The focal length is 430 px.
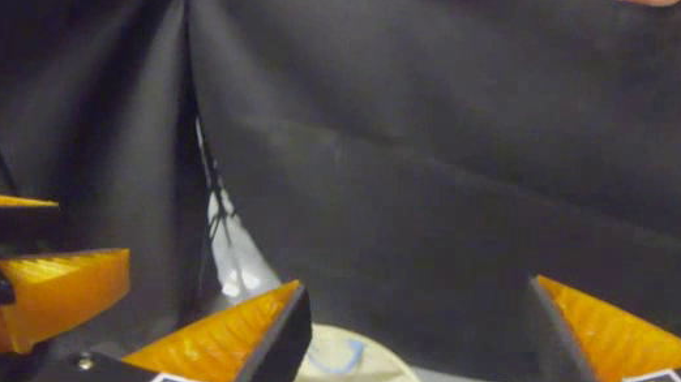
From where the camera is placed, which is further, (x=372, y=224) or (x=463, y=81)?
(x=372, y=224)

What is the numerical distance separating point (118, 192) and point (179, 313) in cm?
31.8

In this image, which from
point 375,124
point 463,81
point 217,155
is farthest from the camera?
point 217,155

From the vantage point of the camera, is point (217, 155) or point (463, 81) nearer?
point (463, 81)

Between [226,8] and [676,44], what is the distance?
2.412 feet

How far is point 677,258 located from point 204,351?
0.677 m

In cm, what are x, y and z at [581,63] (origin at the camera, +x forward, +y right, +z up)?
(43.6, 30.1, 17.6)

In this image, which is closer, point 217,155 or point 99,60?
point 99,60

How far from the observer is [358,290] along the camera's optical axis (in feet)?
2.661

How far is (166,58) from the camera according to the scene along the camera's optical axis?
2.343 ft

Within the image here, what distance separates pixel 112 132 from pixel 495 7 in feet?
2.183

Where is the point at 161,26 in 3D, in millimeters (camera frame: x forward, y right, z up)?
(700, -364, 337)

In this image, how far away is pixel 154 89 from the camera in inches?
27.87

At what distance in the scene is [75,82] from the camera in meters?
0.582

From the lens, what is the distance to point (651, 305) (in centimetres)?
55.3

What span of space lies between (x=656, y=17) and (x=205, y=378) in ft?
1.826

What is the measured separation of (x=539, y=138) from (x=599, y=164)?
95mm

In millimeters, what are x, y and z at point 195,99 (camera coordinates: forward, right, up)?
(795, -302, 197)

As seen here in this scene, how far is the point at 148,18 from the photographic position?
2.203 feet

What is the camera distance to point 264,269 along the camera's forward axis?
0.921 metres

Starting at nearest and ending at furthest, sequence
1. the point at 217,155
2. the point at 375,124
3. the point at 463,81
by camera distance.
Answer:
the point at 463,81 → the point at 375,124 → the point at 217,155

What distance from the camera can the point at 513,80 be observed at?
1.642 feet

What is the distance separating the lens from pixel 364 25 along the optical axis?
1.904ft
